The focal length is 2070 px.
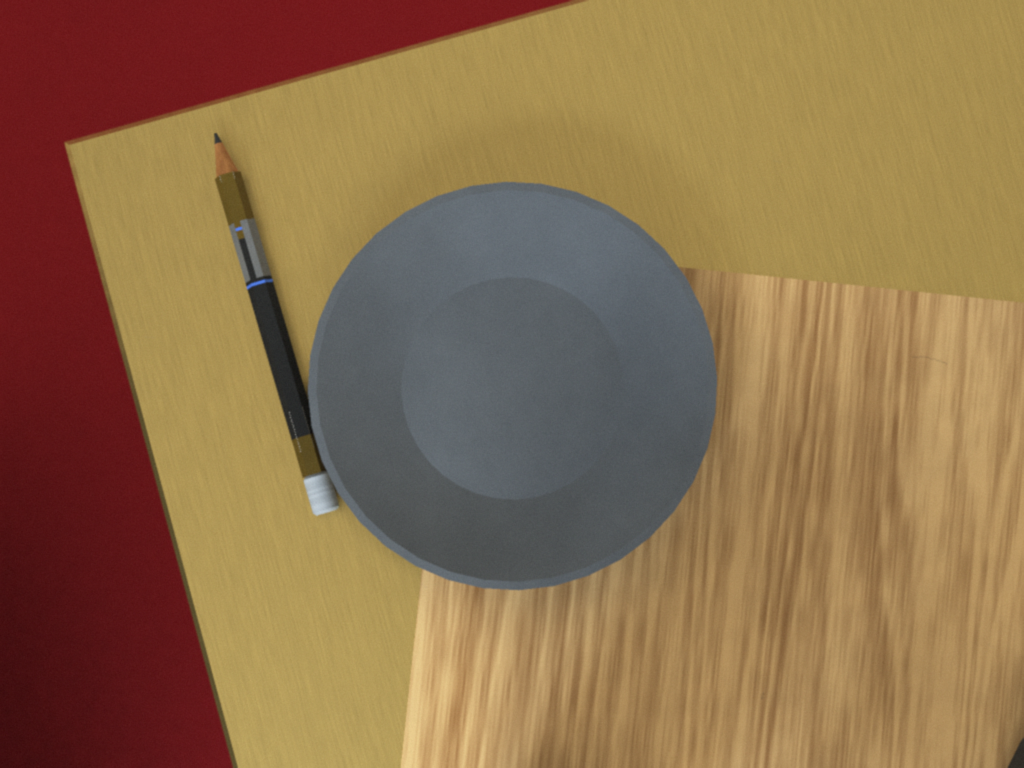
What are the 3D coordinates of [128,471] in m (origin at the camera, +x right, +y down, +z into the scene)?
(-0.292, 0.067, 1.573)

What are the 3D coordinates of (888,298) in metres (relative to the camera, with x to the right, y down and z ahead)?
(0.137, -0.031, 0.755)

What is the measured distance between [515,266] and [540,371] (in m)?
0.039

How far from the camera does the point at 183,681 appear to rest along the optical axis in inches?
61.55

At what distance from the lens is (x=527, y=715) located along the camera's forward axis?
74.6cm

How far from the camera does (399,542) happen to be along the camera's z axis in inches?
28.63

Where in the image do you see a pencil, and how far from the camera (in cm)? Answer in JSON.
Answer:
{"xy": [273, 330], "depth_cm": 74.6}

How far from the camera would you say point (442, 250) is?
2.438ft

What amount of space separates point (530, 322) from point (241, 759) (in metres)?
0.189

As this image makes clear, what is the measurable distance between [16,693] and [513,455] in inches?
36.29

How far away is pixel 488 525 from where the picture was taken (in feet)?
2.430

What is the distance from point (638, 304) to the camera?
0.743 m

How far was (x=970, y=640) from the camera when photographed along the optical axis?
0.747 m

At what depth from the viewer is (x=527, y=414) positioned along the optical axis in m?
0.749

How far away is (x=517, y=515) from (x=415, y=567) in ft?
0.139
